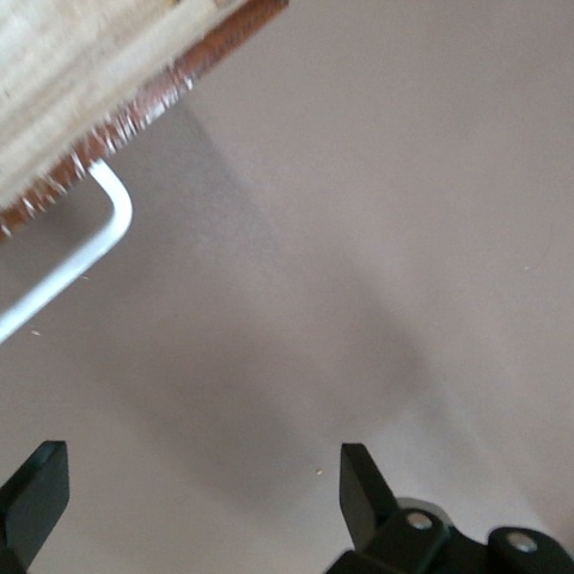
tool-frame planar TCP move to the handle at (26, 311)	left 141 mm and up 33 mm
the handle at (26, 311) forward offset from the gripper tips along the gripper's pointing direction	177 mm
